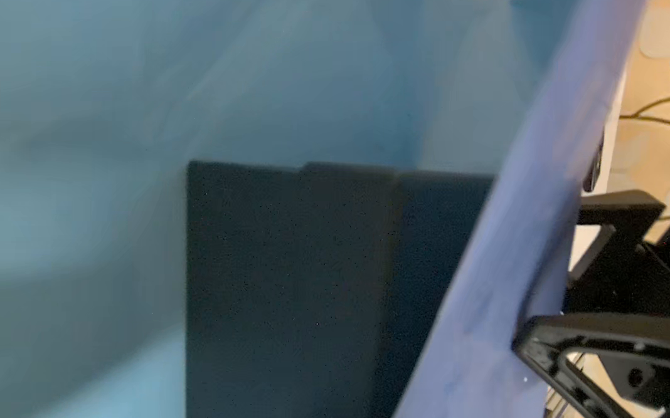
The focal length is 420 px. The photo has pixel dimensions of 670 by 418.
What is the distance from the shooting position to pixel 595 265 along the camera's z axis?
0.659 feet

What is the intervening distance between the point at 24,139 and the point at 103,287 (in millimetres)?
38

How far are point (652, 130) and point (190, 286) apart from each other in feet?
2.318

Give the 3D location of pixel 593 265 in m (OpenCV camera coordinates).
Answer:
(0.124, 0.026, 0.201)

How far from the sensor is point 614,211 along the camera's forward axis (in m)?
0.190

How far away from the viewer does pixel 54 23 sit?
0.309 ft

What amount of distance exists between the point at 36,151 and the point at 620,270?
0.232 meters

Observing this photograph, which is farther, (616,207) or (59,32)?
(616,207)

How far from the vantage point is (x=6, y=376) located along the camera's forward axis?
9.4 cm

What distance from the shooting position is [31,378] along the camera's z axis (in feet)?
0.321

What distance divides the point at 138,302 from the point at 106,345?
13 mm

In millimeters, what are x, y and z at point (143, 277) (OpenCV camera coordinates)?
(-54, 19, 117)

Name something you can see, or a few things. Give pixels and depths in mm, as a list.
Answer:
- gift box [290,304]: 96 mm

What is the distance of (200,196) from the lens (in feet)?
0.388

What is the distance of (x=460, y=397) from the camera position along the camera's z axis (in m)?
0.109

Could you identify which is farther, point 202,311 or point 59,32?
point 202,311

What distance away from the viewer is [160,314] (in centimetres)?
12.1

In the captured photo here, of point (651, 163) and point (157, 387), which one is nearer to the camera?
point (157, 387)
